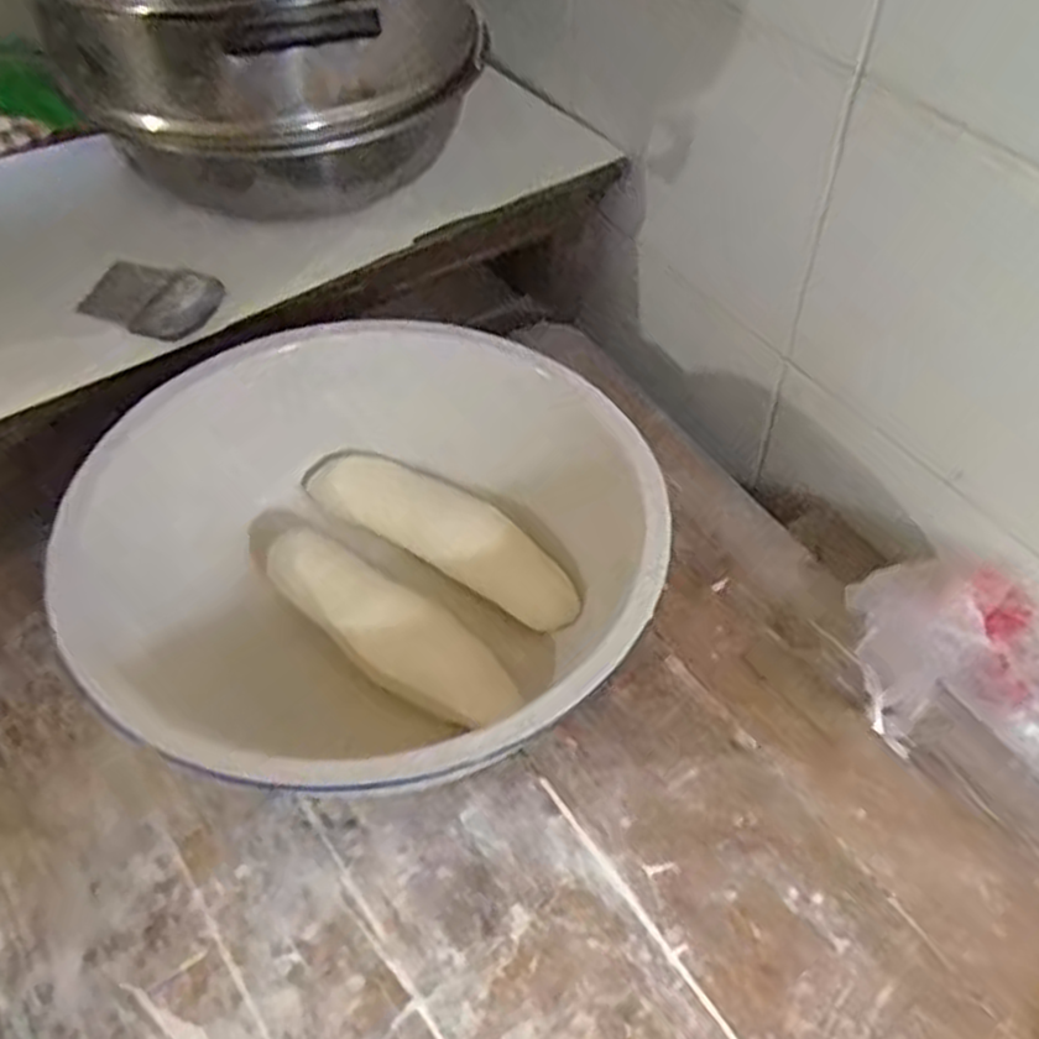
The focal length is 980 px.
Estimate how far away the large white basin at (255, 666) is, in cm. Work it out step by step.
Edges: (45, 556), (670, 556)
Actual size: about 44.1 cm
Size in the image = 670 - 45 = 625 px
Depth = focal length * actual size / size in the image = 980 * 44.1 / 625 = 69.1 cm
